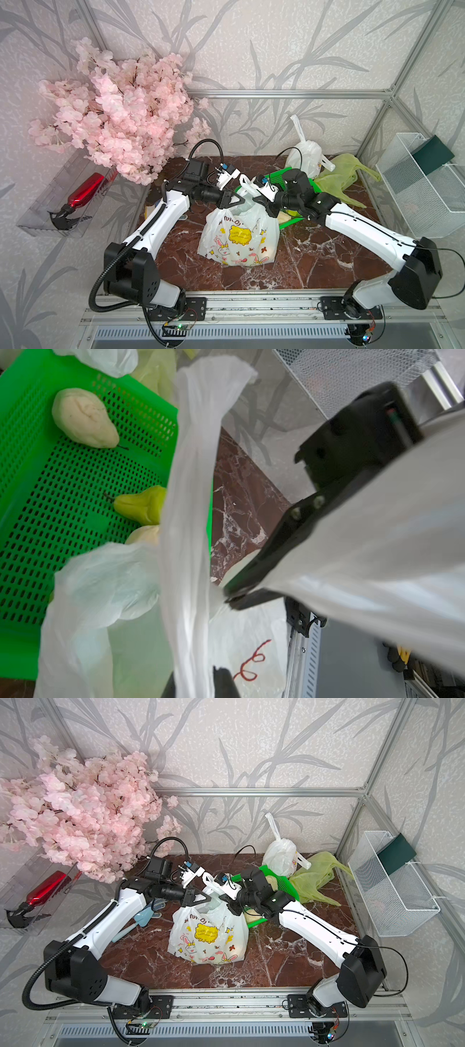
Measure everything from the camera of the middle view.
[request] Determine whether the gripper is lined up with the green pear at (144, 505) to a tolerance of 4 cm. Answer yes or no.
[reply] No.
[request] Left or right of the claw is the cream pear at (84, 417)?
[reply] left
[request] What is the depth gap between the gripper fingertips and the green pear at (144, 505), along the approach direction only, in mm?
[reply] 268
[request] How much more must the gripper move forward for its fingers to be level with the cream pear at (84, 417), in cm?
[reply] 30.6
